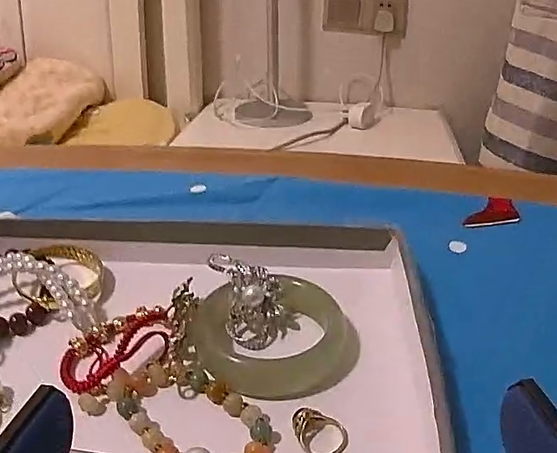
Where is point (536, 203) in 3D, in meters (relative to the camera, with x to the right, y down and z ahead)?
(0.221, -0.021, 0.404)

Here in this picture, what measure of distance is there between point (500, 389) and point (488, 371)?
0.54 inches

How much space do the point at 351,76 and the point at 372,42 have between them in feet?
0.293

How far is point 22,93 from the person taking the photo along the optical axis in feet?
3.040

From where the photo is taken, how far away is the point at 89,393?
8.87 inches

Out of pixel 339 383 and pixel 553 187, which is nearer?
pixel 339 383

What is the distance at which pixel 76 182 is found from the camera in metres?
0.425

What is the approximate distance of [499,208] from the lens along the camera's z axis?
0.392m

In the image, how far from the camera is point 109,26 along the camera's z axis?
105.1 cm

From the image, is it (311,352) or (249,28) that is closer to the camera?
(311,352)

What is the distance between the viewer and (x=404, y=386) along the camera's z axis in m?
0.240

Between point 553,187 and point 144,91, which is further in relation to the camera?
point 144,91

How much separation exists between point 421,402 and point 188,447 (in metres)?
0.108

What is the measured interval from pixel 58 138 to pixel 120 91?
247 mm

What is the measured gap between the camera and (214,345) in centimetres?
24.6

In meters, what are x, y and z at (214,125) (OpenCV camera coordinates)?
(-0.126, -0.200, 1.000)

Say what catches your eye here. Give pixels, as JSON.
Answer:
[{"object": "shallow tray", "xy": [419, 280]}, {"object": "jade bangle", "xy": [285, 355]}]

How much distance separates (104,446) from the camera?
20.8 centimetres
